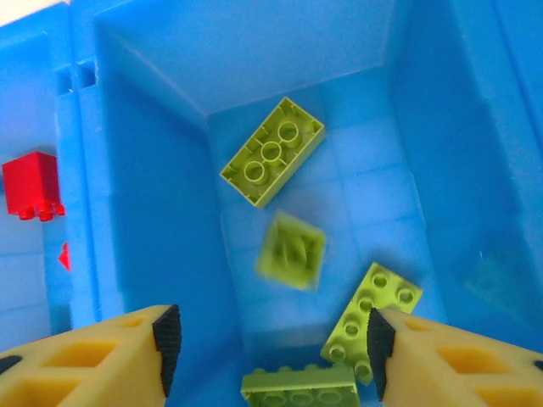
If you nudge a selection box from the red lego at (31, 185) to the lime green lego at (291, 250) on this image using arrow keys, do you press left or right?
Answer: Right.
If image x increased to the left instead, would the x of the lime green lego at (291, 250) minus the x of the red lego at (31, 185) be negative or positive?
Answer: Negative.
